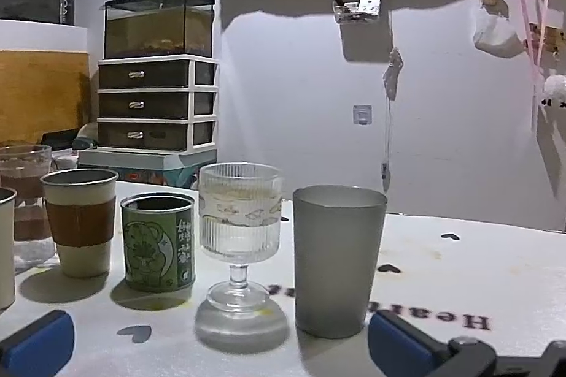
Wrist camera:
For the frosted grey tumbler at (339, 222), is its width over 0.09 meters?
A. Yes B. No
B
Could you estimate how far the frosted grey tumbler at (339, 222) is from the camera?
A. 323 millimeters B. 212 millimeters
A
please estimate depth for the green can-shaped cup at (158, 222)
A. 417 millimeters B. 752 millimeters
A
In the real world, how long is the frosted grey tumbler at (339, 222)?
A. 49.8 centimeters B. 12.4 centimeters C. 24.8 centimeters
B
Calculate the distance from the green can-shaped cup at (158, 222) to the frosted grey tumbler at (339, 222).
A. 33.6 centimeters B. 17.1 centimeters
B
